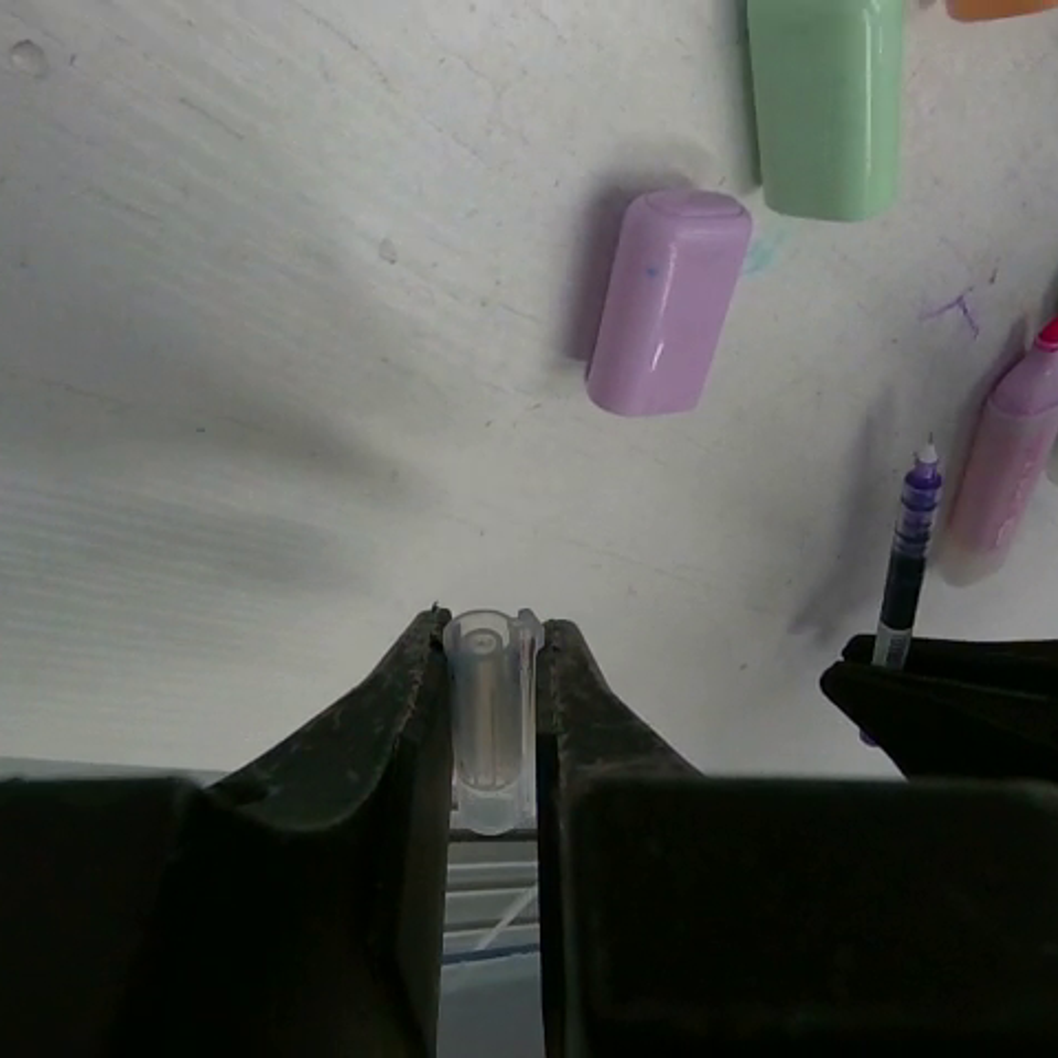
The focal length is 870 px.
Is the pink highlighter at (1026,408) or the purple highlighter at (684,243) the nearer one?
The purple highlighter.
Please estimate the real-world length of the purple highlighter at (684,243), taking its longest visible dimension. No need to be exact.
Approximately 4 centimeters.
